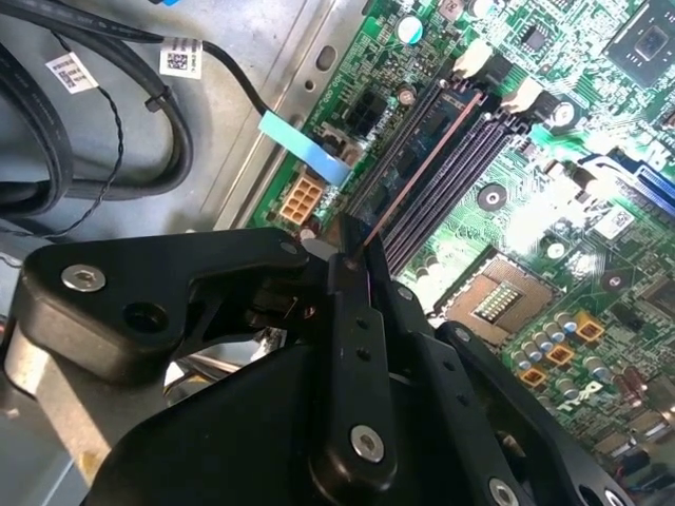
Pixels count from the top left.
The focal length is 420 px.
Q1. Is the spot at pixel (371,42) less than 0.1 metres out from the lens?
A) Yes
B) No
A1. B)

Q2. How far apart are the spot at pixel (596,237) and the spot at pixel (648,439) in real space, point to point?
A) 0.243 metres
B) 0.445 metres
C) 0.132 metres
A2. C)

Q3. Which one is closer up, the spot at pixel (648,439) or the spot at pixel (153,121)?
A) the spot at pixel (648,439)
B) the spot at pixel (153,121)
A3. B)

Q4. Is the camera more than 0.1 metres away from the spot at pixel (317,488)?
A) No
B) Yes
A4. A)

Q5. farther from camera: the spot at pixel (596,237) or the spot at pixel (438,124)?
A) the spot at pixel (596,237)
B) the spot at pixel (438,124)
A5. A)

Q6. Compute the depth of the spot at pixel (451,108) in camera coordinates.
A) 0.147 metres
B) 0.266 metres
A6. A)

Q7. Give an estimate of the distance between the spot at pixel (451,108) and the spot at pixel (438,124).
A7. 0.007 metres

